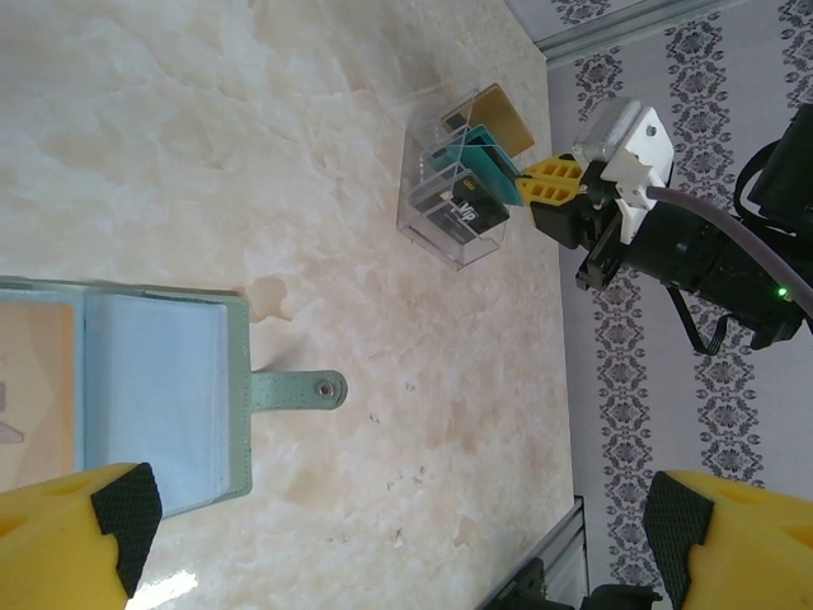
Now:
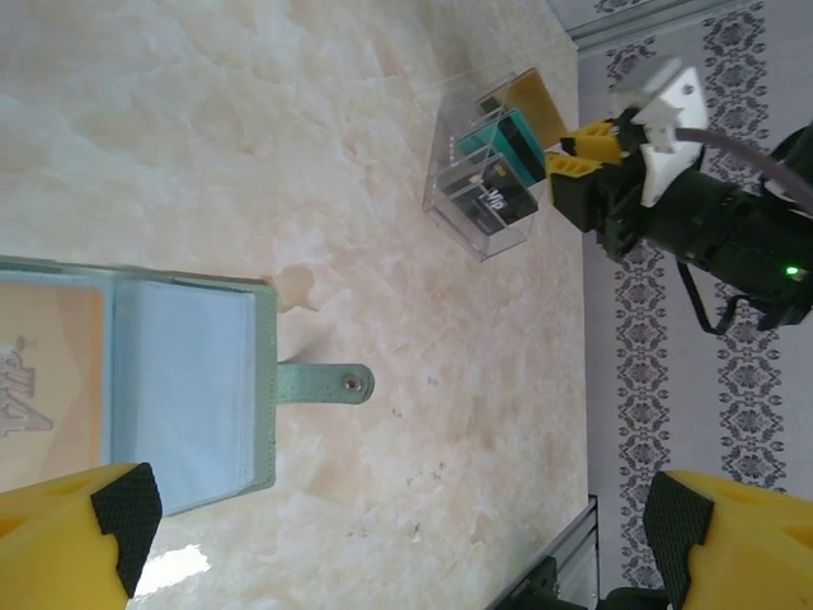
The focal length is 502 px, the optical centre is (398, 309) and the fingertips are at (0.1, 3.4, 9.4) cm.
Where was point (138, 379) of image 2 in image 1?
[110, 390]
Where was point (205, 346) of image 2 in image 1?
[177, 357]
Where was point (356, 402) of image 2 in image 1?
[330, 408]
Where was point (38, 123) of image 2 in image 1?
[5, 145]
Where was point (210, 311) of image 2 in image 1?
[181, 323]
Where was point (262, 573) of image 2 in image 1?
[241, 580]
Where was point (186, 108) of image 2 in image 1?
[153, 127]
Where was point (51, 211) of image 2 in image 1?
[19, 229]
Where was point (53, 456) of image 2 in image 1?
[25, 468]
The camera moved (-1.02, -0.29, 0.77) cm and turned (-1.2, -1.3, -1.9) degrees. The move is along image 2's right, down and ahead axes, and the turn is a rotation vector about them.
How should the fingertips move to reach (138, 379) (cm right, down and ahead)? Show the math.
Same point in image 1: (110, 390)
Lens distortion: small
Corrected for the turn = (110, 390) rotated by (1.2, 1.3, 1.9) degrees = (123, 369)
Shift in x = 123 - 138 = -15 px
Pixels from centre = 123 - 398 = -275 px
Depth = (focal length × move right - pixels from centre × move ahead) / shift = (502 × (-1.02) - (-275) × 0.77) / (-15) = (-512.04 - (-211.75)) / (-15) = -300.29 / (-15) = 20.0 cm
Right of the camera = (x - centre x) × depth / focal length = (138 - 398) × 20.0 / 502 = -10.4 cm
Down from the camera = (y - centre y) × depth / focal length = (379 - 309) × 20.0 / 502 = 2.8 cm
From the fingertips = (right, down, depth) - fingertips = (-10.4, 2.8, 20.0) - (0.1, 3.4, 9.4) = (-10.5, -0.6, 10.6) cm
Between the fingers? no
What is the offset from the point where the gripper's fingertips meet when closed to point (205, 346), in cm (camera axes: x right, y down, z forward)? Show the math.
Same point in image 1: (177, 357)
Lens distortion: small
Corrected for the turn = (177, 357) rotated by (1.2, 1.3, 1.9) degrees = (190, 339)
Shift in x = 190 - 205 = -15 px
Pixels from centre = 190 - 398 = -208 px
Depth = (focal length × move right - pixels from centre × move ahead) / shift = (502 × (-1.02) - (-208) × 0.77) / (-15) = (-512.04 - (-160.16)) / (-15) = -351.88 / (-15) = 23.5 cm
Right of the camera = (x - centre x) × depth / focal length = (205 - 398) × 23.5 / 502 = -9.0 cm
Down from the camera = (y - centre y) × depth / focal length = (346 - 309) × 23.5 / 502 = 1.7 cm
From the fingertips = (right, down, depth) - fingertips = (-9.0, 1.7, 23.5) - (0.1, 3.4, 9.4) = (-9.1, -1.7, 14.1) cm
Between the fingers? no
